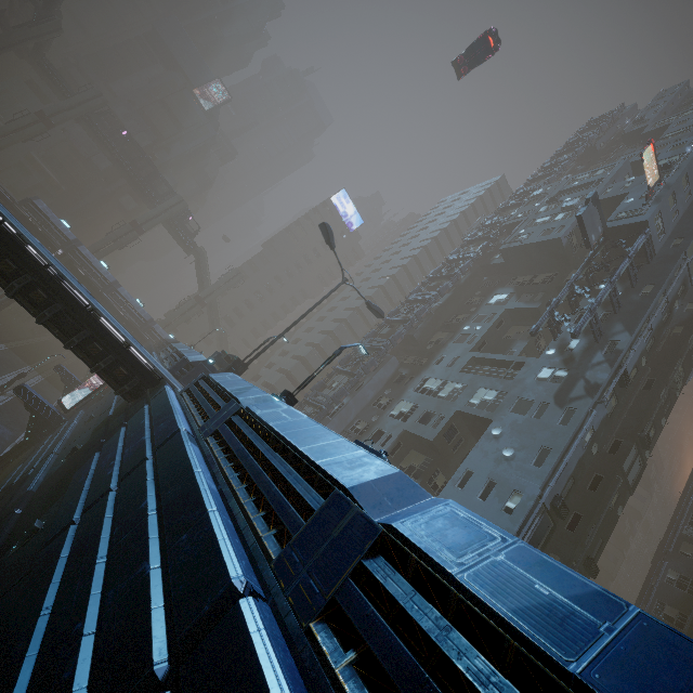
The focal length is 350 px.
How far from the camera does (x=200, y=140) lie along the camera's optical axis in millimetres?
69625

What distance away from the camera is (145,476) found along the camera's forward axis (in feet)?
24.2

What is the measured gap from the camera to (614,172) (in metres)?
34.2

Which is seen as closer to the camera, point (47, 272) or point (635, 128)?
point (47, 272)

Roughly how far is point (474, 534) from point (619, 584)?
95.1 m

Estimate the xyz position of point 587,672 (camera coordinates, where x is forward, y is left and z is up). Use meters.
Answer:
(2.16, -1.50, -2.03)

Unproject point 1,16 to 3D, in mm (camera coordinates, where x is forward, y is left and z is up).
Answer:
(45188, 44976, 42999)

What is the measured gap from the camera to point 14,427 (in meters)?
29.0

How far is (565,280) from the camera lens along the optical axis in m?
30.0

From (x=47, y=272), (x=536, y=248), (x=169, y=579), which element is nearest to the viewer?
(x=169, y=579)

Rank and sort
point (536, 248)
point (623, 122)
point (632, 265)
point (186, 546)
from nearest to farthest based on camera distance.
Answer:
point (186, 546)
point (632, 265)
point (536, 248)
point (623, 122)

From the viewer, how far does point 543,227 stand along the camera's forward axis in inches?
1310

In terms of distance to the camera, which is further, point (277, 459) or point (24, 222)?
point (24, 222)

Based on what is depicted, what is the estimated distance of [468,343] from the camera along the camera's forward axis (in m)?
30.6

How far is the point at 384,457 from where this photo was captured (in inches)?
272

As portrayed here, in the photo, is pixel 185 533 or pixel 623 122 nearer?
pixel 185 533

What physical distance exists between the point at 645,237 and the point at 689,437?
81.8 meters

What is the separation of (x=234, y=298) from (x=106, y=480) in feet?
231

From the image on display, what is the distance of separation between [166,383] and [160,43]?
8566 centimetres

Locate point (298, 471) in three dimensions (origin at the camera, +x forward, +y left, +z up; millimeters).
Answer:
(5629, 783, -2032)

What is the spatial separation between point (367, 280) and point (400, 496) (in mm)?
63348

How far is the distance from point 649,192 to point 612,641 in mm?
35076

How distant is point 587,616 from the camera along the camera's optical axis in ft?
8.38
